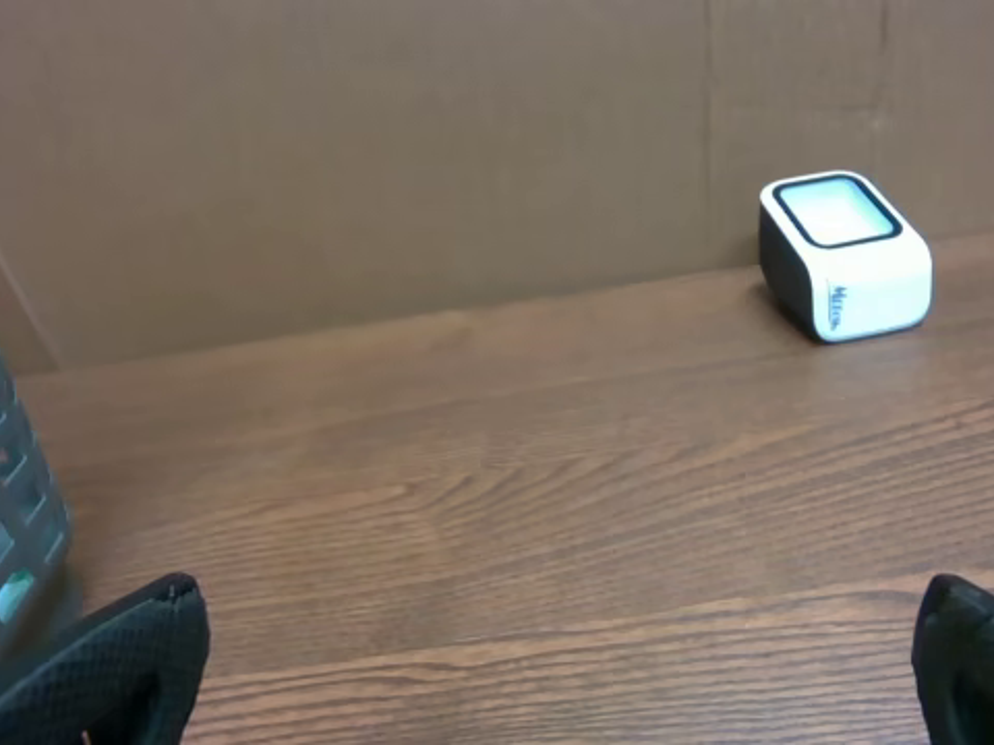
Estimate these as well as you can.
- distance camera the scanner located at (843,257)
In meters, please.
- approx. 0.465 m
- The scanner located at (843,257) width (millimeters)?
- approx. 116 mm
